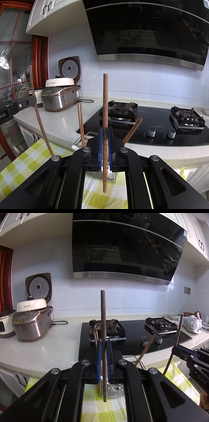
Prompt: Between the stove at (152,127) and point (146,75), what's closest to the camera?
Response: the stove at (152,127)

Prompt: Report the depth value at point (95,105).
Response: roughly 82.4 cm

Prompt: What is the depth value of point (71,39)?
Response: roughly 84.1 cm

